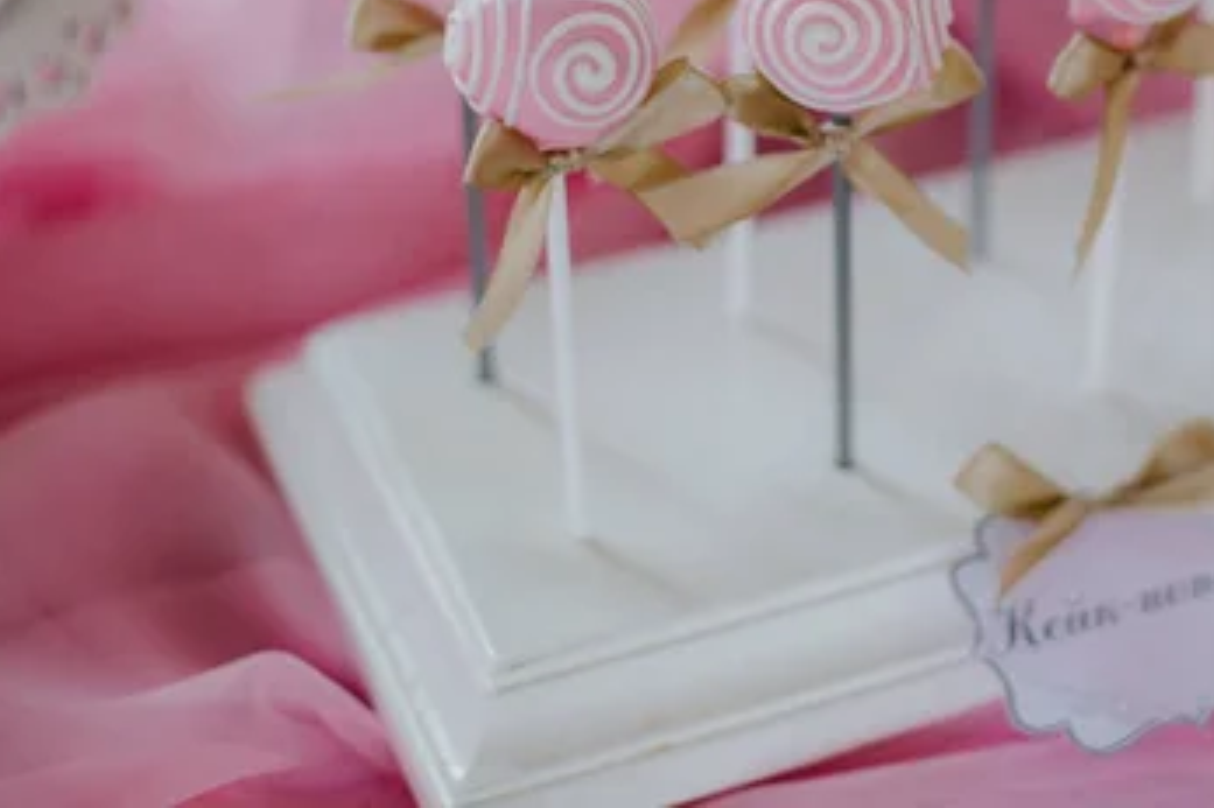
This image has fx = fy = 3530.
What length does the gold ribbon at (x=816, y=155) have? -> 6.5 cm
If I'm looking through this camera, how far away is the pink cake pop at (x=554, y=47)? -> 62.2 cm
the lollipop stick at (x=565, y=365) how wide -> 0.4 cm
